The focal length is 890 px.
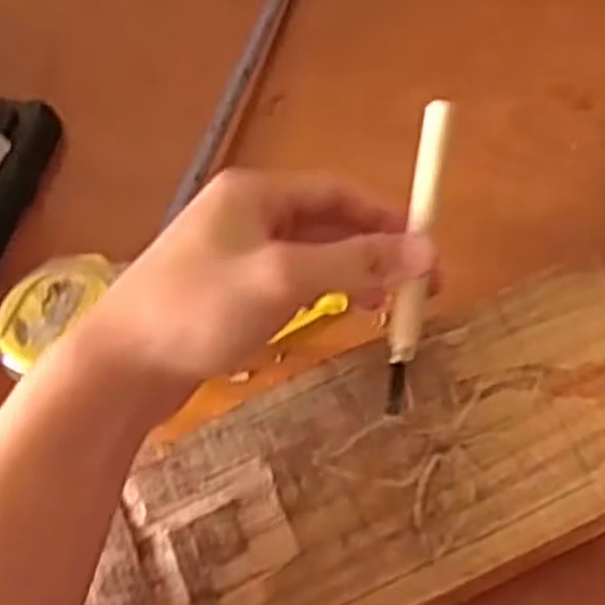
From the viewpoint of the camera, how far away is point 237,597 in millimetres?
360

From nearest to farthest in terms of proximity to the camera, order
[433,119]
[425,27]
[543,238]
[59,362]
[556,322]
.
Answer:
[59,362] < [433,119] < [556,322] < [543,238] < [425,27]

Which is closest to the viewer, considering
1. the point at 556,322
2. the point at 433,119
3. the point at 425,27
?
the point at 433,119

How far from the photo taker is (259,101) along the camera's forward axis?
1.721 ft

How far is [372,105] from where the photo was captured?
1.709ft

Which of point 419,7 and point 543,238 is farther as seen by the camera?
point 419,7

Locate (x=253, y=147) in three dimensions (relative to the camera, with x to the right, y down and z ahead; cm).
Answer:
(-2.6, -8.7, 50.5)

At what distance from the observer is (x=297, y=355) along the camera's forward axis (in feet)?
1.47

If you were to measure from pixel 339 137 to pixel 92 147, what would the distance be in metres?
0.14

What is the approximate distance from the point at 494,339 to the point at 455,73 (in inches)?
7.95

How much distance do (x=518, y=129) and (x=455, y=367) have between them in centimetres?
17.7

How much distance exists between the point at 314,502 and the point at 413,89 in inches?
10.45

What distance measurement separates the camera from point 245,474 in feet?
1.25

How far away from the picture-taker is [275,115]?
0.52 m

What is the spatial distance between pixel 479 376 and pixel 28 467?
184 millimetres

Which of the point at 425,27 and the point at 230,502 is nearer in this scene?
the point at 230,502

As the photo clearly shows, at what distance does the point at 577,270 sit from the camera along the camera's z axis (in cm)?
39.5

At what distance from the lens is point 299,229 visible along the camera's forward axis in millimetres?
373

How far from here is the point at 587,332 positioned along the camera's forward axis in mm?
382

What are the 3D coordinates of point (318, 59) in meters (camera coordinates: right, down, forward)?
(0.011, -0.146, 0.537)

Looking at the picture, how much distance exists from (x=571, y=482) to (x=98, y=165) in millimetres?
328

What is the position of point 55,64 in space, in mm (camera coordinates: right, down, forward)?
(-144, -142, 554)

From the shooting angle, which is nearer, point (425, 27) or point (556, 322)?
point (556, 322)
